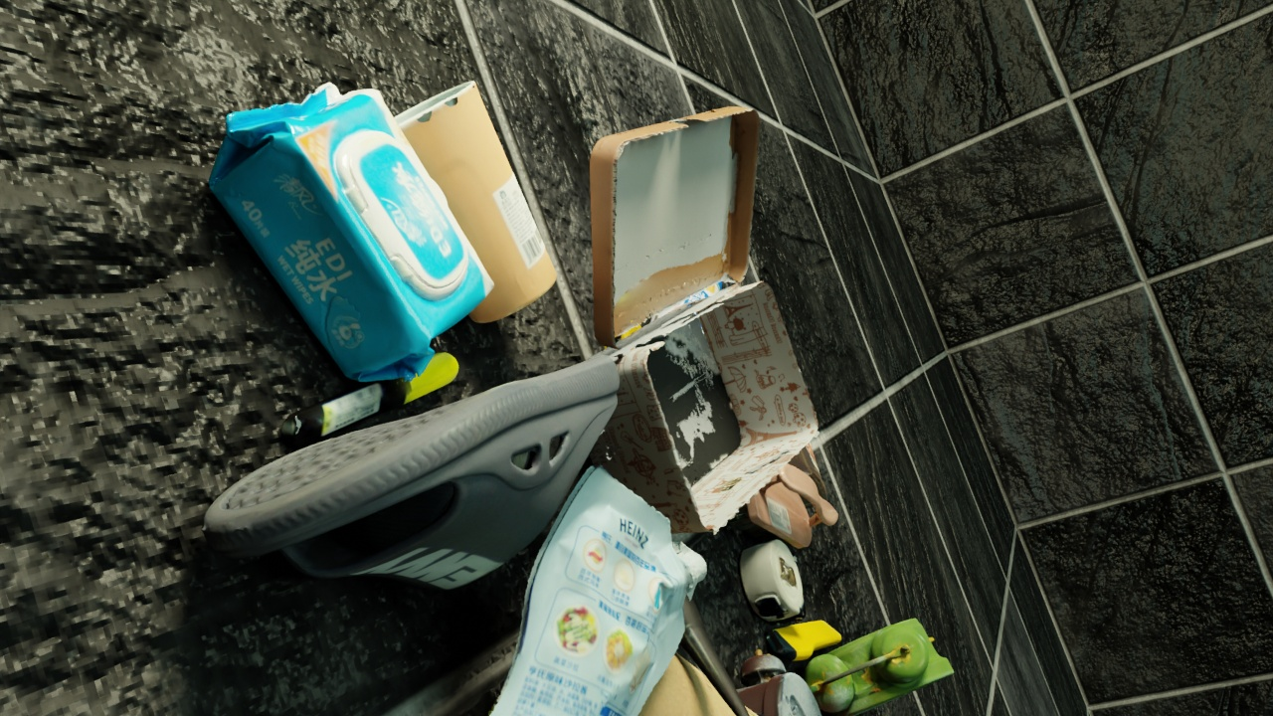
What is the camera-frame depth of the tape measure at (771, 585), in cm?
78.2
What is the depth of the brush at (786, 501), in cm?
81.1
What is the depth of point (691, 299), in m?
0.577
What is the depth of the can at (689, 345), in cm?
79.5
